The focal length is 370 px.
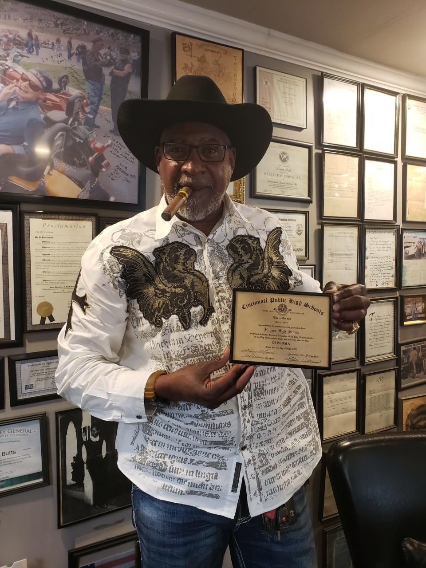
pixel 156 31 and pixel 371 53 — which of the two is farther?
pixel 371 53

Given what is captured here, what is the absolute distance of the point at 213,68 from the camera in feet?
4.71

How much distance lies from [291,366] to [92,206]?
0.92m

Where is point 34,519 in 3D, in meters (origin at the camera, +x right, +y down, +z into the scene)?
(-0.60, 0.80, 1.26)

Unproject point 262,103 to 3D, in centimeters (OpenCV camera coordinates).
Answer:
(21, -76, 156)

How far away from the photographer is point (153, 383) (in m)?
0.79

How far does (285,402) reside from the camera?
3.11 feet

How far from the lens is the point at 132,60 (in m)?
1.30

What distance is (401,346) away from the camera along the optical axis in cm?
204

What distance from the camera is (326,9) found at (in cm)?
139

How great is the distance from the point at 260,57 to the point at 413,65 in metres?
0.85

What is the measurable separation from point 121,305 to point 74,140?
0.68 meters

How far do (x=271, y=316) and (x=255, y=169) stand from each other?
40.9 inches

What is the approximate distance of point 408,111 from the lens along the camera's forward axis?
1964 millimetres

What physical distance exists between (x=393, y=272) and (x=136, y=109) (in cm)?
161

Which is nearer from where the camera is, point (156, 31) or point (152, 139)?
point (152, 139)

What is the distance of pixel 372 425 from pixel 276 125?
1.58 m

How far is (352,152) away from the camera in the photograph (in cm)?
180

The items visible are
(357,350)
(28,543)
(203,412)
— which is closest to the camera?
(203,412)

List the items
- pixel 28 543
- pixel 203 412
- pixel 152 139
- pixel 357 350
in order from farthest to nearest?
pixel 357 350 → pixel 28 543 → pixel 152 139 → pixel 203 412

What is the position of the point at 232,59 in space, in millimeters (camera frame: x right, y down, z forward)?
(79, -897, 1479)

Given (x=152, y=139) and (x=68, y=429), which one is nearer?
(x=152, y=139)

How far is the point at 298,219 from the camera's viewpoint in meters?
1.69
